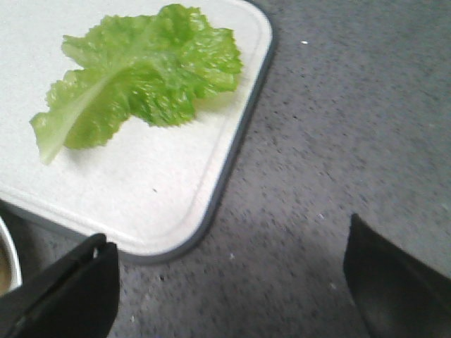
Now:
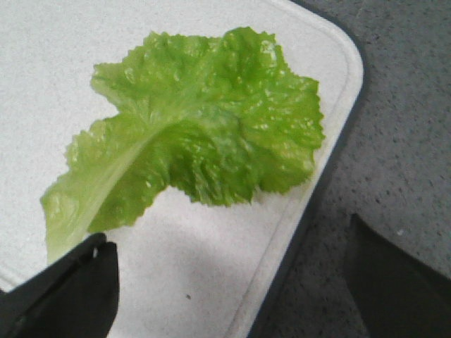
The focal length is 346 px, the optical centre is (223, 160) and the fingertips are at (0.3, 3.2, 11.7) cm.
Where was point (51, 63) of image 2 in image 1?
[29, 43]
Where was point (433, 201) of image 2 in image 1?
[336, 112]
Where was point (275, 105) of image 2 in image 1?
[203, 48]
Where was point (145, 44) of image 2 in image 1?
[102, 23]
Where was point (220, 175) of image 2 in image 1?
[169, 104]
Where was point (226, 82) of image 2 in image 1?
[166, 39]
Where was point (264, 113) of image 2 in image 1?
[196, 55]
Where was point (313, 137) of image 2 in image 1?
[234, 67]
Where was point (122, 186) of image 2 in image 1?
[93, 115]
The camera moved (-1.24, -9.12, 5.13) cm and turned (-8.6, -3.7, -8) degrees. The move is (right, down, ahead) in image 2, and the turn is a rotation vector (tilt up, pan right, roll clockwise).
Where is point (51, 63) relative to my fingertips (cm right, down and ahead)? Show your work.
In image 1: (29, 43)
Lens distortion: small
With the camera's turn undone = (29, 43) rotated by (8.6, 3.7, 8) degrees = (67, -39)
Disparity in y = -39 - 63 = -102 px
Pixels from centre = -39 - 160 = -199 px
Depth = (focal length × move down - pixels from centre × move ahead) / disparity = (346 × (-9.12) - (-199) × 5.13) / (-102) = (-3155.52 - (-1020.87)) / (-102) = -2134.65 / (-102) = 20.9 cm
Right of the camera ≈ -10.3 cm
Down from the camera ≈ -5.8 cm
Offset = (right, down, depth) - fingertips = (-10.3, -5.8, 20.9) - (0.3, 3.2, 11.7) = (-10.6, -9.0, 9.2) cm
Is that point where the fingertips would close? no
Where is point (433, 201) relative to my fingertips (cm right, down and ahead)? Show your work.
In image 1: (336, 112)
Lens distortion: small
With the camera's turn undone = (336, 112) rotated by (8.6, 3.7, 8) degrees = (375, 75)
Disparity in y = 75 - 201 = -126 px
Pixels from centre = 75 - 160 = -85 px
Depth = (focal length × move down - pixels from centre × move ahead) / disparity = (346 × (-9.12) - (-85) × 5.13) / (-126) = (-3155.52 - (-436.05)) / (-126) = -2719.47 / (-126) = 21.6 cm
Right of the camera ≈ 12.9 cm
Down from the camera ≈ 2.5 cm
Offset = (right, down, depth) - fingertips = (12.9, 2.5, 21.6) - (0.3, 3.2, 11.7) = (12.6, -0.7, 9.9) cm
Is that point where the fingertips would close? no
